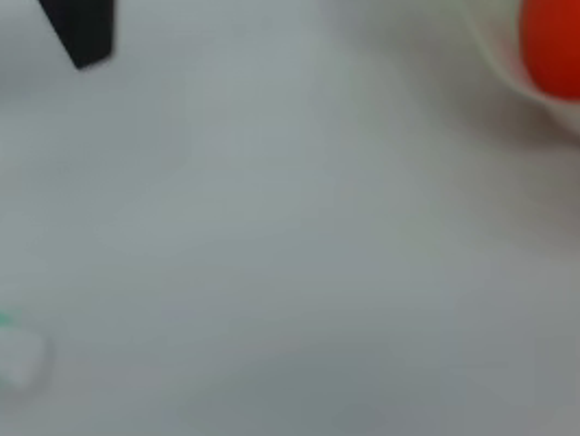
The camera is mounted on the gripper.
### What's the camera depth reading for the spot at pixel [188, 184]?
A: 27 inches
B: 15 inches
C: 85 inches
D: 48 inches
B

### What distance separates the spot at pixel [522, 27] from the camera?
A: 22 inches
B: 15 inches
B

### Depth reading at the spot at pixel [334, 160]?
A: 7 inches
B: 15 inches
B

### Which object has the greater depth, the spot at pixel [371, 236] or the spot at pixel [249, 46]?
A: the spot at pixel [371, 236]
B: the spot at pixel [249, 46]
B

### the depth at the spot at pixel [20, 112]?
A: 48 inches
B: 28 inches
C: 16 inches
C

### What's the z-distance of the spot at pixel [325, 118] from the camera?
A: 16 inches
B: 6 inches
C: 25 inches
D: 10 inches
A

